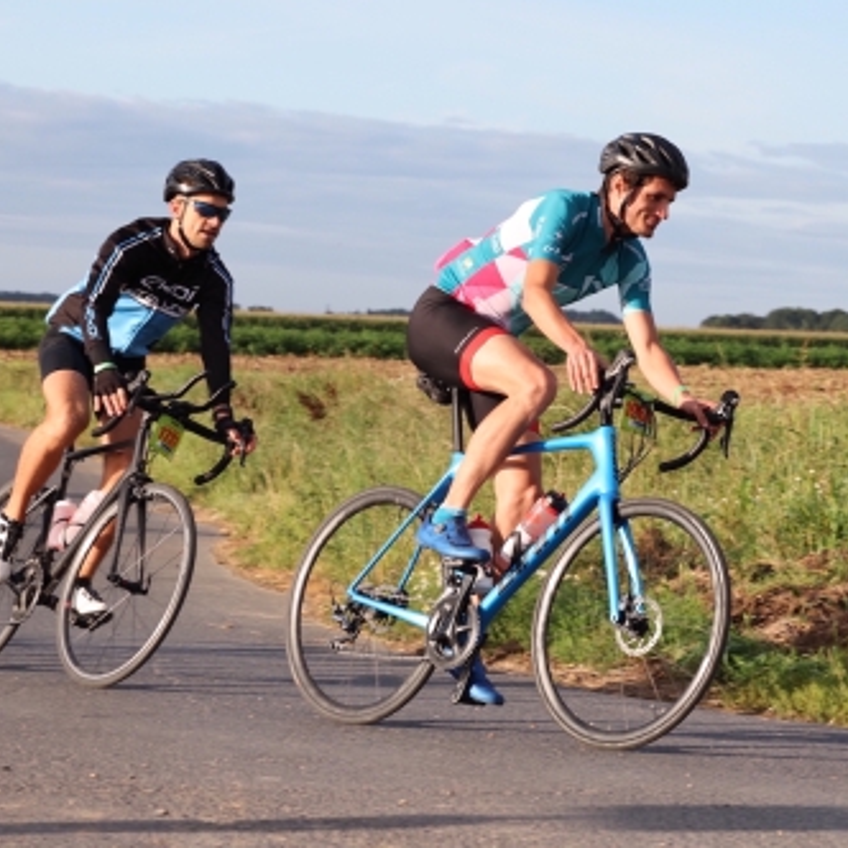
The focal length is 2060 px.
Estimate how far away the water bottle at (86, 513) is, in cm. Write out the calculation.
Edges: (101, 490), (64, 540)
Actual size ≈ 25.6 cm
Size in the image = √((101 - 64)² + (540 - 490)²) = 62 px
Depth = focal length × actual size / size in the image = 2060 × 25.6 / 62 = 850.6 cm
